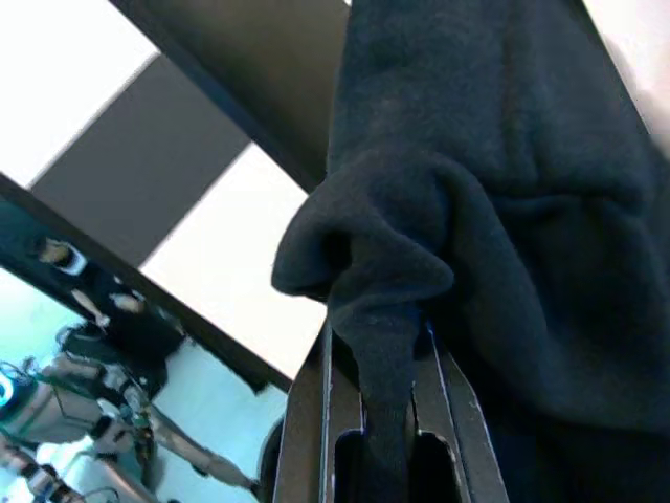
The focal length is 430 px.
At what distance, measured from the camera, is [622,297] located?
84mm

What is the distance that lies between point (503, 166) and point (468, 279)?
1.02 inches

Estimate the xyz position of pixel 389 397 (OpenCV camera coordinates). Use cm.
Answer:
(0.8, 2.3, 6.7)

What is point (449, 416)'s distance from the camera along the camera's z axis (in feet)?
0.22

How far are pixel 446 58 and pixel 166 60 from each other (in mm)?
795

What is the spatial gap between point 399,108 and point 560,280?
5.1cm

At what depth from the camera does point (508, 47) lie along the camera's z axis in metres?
0.10

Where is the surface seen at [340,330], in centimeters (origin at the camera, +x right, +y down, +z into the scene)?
(0.1, 1.3, 7.1)

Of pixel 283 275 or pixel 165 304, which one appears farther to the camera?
pixel 165 304

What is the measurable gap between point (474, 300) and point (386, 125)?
42mm

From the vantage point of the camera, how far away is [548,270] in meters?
0.09

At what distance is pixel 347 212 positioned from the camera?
7.1 cm

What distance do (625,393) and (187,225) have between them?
79.7 centimetres

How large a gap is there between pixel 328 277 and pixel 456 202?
0.03 metres

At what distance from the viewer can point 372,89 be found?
0.10 m

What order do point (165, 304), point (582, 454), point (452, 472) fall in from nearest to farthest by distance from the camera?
point (452, 472) → point (582, 454) → point (165, 304)

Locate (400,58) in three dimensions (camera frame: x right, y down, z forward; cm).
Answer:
(1.4, -4.4, 9.6)

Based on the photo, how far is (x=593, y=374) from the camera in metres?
0.09

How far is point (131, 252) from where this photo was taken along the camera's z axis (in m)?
0.77

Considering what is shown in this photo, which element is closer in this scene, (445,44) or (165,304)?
(445,44)

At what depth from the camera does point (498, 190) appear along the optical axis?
8.9 centimetres

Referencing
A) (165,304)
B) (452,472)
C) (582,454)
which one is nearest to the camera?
(452,472)

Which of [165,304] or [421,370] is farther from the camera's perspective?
[165,304]
